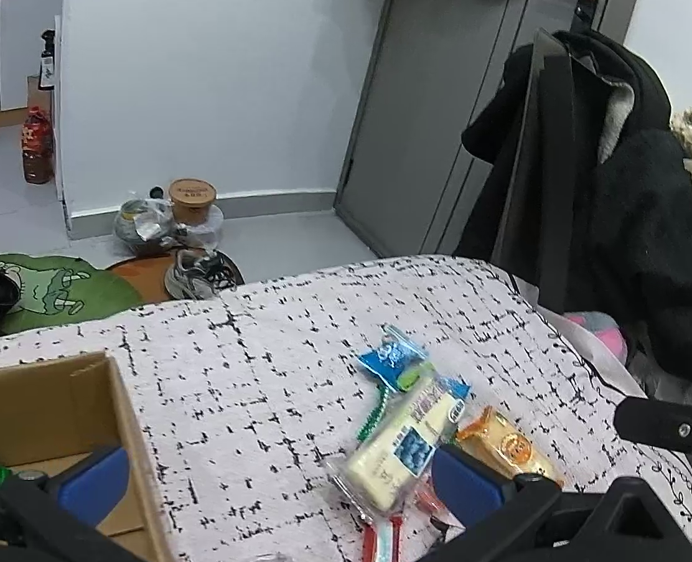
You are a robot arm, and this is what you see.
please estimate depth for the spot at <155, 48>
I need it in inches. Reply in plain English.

41.3 inches, roughly.

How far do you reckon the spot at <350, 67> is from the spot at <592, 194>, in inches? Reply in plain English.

42.2 inches

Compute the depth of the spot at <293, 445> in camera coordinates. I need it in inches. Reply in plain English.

The depth is 13.4 inches.

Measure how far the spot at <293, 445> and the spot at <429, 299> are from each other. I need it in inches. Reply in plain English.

The distance is about 9.7 inches.

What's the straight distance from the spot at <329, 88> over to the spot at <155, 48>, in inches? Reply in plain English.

They're about 22.2 inches apart.

